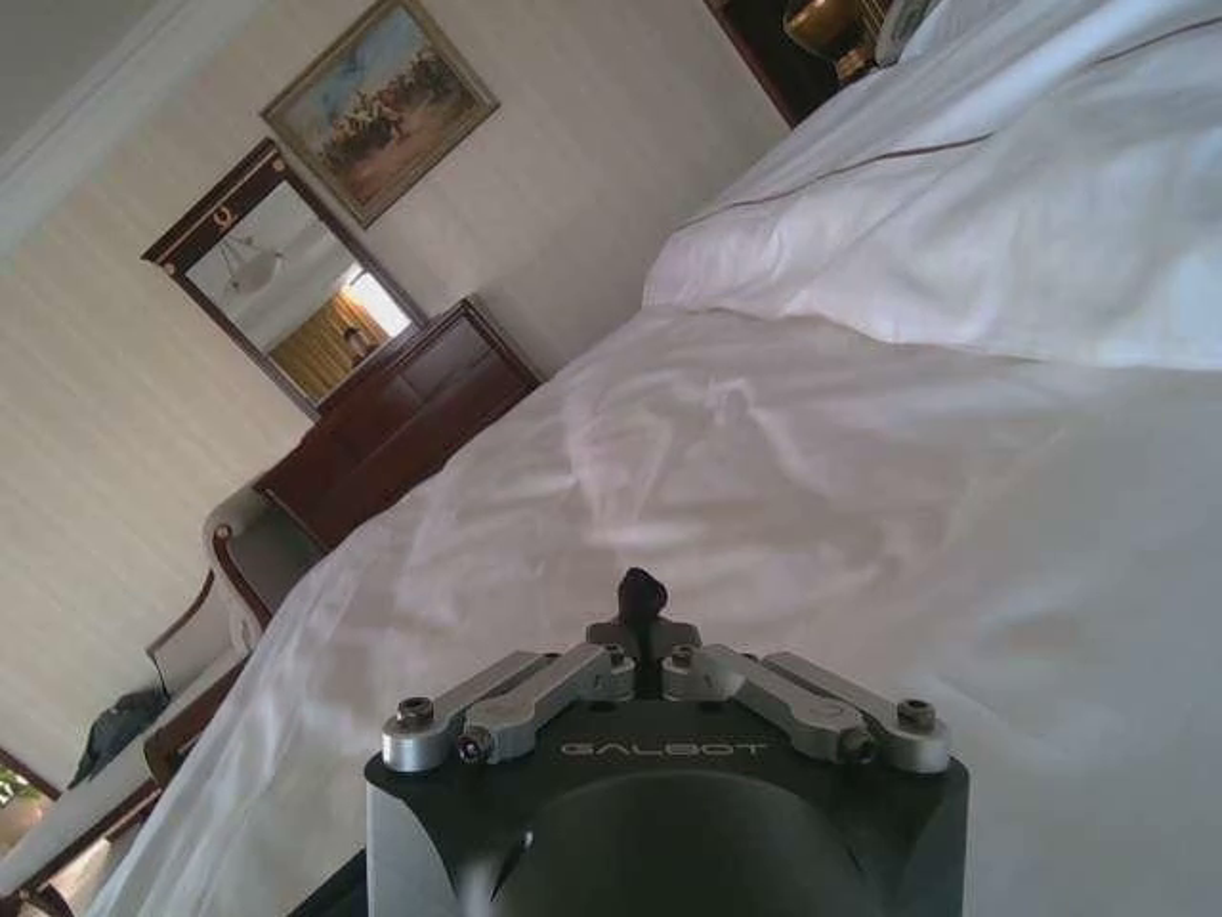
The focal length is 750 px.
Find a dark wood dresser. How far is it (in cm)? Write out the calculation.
Position in the image: (392, 425)
Edge pixels: (288, 513), (499, 334)
Apparent size = sqrt((499 - 288)^2 + (513 - 334)^2) = 277 px
Actual size: about 115.1 cm
Depth = focal length * actual size / apparent size = 750 * 115.1 / 277 = 311.6 cm
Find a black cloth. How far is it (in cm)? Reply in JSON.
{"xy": [138, 707], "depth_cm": 338.6}
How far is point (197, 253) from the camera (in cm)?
318.4
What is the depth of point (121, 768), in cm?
306.4
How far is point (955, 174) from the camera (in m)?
0.487
